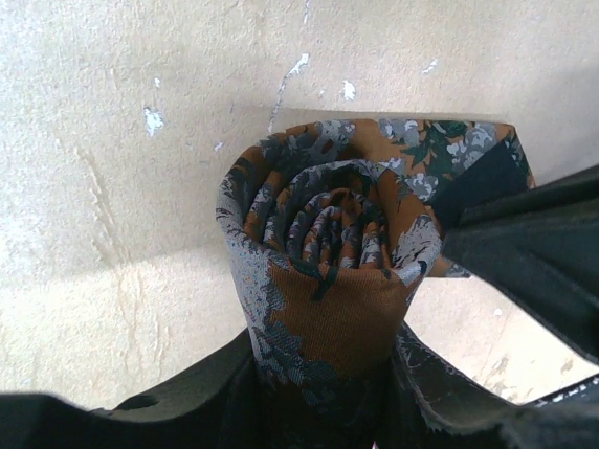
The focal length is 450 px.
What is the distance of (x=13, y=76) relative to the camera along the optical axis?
141 mm

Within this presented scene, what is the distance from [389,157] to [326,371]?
107mm

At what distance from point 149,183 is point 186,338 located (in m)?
0.07

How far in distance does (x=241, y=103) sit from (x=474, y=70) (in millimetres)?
100

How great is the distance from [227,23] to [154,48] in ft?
0.08

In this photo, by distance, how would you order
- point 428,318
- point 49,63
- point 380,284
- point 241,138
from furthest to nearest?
point 428,318, point 241,138, point 49,63, point 380,284

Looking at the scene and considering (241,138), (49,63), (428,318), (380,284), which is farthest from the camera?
(428,318)

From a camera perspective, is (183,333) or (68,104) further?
(183,333)

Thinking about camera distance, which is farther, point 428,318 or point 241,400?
point 428,318

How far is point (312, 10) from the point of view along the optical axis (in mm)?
158

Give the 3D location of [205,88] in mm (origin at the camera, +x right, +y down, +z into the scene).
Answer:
(-31, -46, 157)

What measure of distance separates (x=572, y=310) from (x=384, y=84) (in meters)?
0.12

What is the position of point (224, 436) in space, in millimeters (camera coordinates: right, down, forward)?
(-13, 37, 79)

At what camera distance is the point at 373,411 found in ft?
0.35

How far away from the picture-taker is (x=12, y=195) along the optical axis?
153 millimetres

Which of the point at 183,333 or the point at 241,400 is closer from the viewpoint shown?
the point at 241,400

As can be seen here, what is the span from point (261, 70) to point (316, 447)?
121mm

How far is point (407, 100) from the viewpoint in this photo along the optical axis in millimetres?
182

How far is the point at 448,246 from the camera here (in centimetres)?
19.1

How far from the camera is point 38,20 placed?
0.451ft

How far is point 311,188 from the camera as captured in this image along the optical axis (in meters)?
0.15

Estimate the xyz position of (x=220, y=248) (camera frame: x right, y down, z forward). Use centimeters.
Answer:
(-3.0, 1.0, 18.2)

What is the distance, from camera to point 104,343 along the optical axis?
183 millimetres
